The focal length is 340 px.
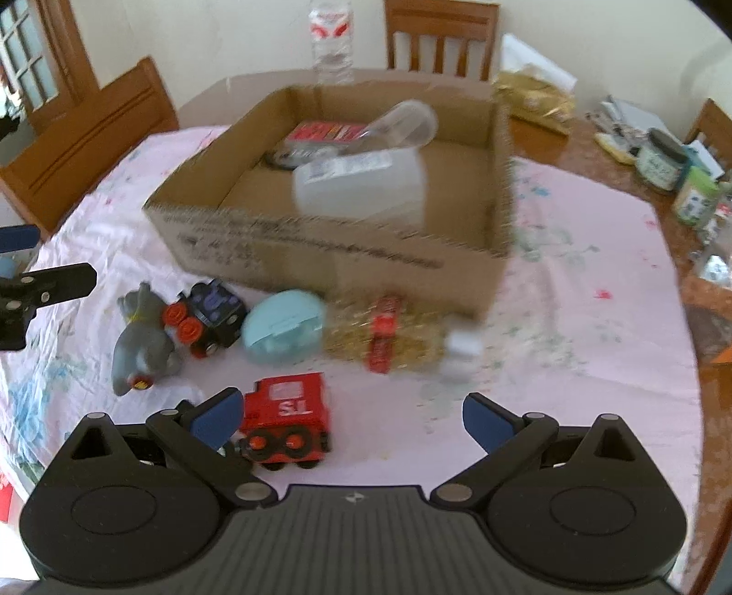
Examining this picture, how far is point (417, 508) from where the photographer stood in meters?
0.05

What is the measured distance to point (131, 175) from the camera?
1.267 ft

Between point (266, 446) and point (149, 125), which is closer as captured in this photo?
point (266, 446)

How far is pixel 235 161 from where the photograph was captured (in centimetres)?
29.9

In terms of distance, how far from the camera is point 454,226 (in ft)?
0.87

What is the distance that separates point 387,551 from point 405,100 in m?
0.39

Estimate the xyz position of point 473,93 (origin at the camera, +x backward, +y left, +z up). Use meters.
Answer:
(-0.462, -0.201, 0.373)

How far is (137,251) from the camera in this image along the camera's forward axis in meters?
0.29

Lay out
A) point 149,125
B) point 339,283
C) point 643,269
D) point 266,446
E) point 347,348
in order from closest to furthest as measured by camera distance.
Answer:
1. point 266,446
2. point 347,348
3. point 339,283
4. point 643,269
5. point 149,125

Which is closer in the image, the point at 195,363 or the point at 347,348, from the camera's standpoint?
the point at 347,348

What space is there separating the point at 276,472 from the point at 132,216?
324 mm

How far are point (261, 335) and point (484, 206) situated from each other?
0.710 ft

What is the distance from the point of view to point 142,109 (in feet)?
1.59

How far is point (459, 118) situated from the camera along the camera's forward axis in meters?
0.32

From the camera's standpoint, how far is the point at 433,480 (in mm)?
174

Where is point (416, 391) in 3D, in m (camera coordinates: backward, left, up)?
(-0.206, -0.038, -0.048)

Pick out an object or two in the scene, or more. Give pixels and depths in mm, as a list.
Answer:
- egg (284, 331): 210 mm
- box (330, 256): 196 mm
- bottle (389, 338): 181 mm
- jug (361, 182): 201 mm
